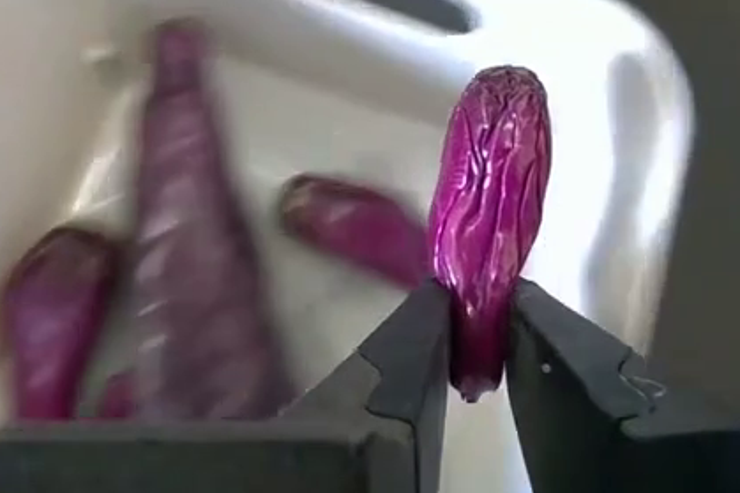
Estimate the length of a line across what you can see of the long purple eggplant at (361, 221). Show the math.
True span ≈ 2.2 cm
Endpoints: (344, 257), (376, 190)
Span in the image = √((376 - 344)² + (257 - 190)²) = 74 px
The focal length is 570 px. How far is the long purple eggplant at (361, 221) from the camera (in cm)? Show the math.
Depth = focal length × true span / span in the image = 570 × 2.2 / 74 = 16.9 cm
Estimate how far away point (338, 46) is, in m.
0.18
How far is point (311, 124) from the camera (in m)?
0.18
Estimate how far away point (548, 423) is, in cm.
7.6
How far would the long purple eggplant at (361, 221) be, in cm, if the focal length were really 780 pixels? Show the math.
Depth = focal length × true span / span in the image = 780 × 2.2 / 74 = 23.2 cm
